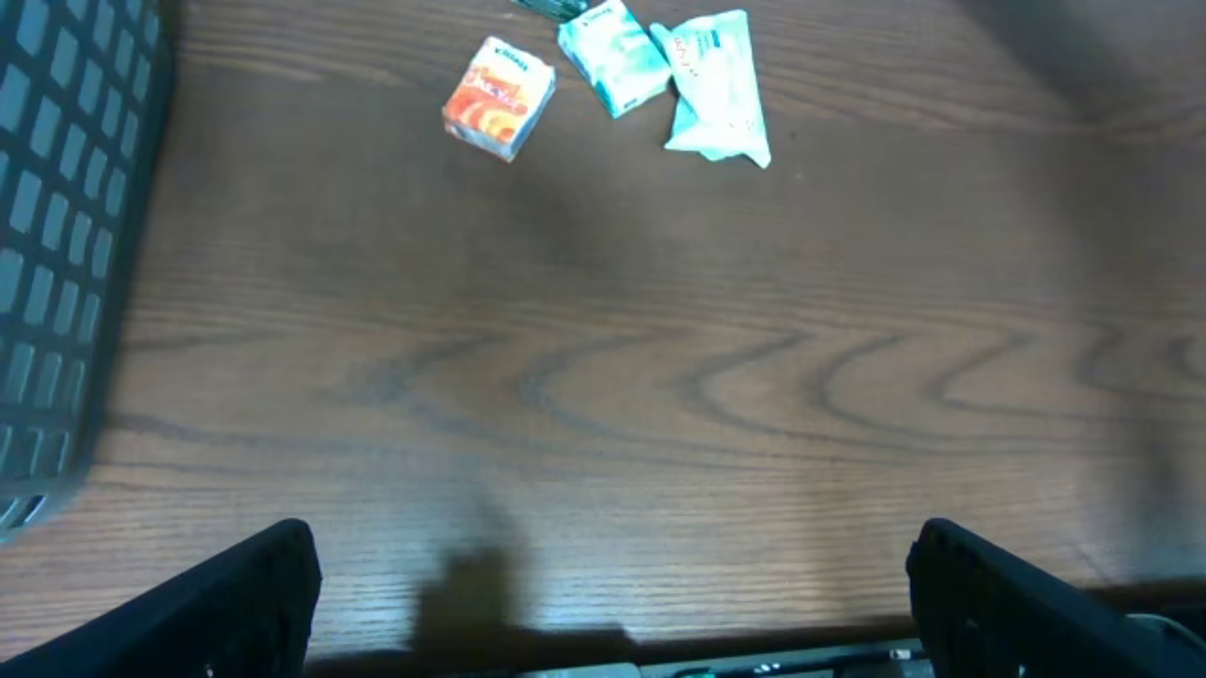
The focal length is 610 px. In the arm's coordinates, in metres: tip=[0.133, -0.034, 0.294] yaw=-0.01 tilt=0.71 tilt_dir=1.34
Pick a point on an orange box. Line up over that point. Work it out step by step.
Orange box: pixel (509, 83)
Spot straight below the gripper: (511, 504)
Offset right in the image ≈ -0.016 m
Offset up in the image ≈ 0.281 m
Image right, in the arm's axes = (cos(yaw), sin(yaw)) = (cos(-0.01), sin(-0.01)) = (1.000, -0.010)
Image up, in the arm's axes = (-sin(yaw), cos(yaw)) = (0.010, 1.000)
Move = offset right × image right + offset up × image up = -0.016 × (1.000, -0.010) + 0.281 × (0.010, 1.000) = (-0.013, 0.281) m
Target = tip + move = (0.133, -0.034) + (-0.013, 0.281) = (0.120, 0.247) m
Distance to move = √((-0.013)² + 0.281²) = 0.281 m
Lined up before moving (within 0.02 m)? 0.281 ≥ 0.02, so no
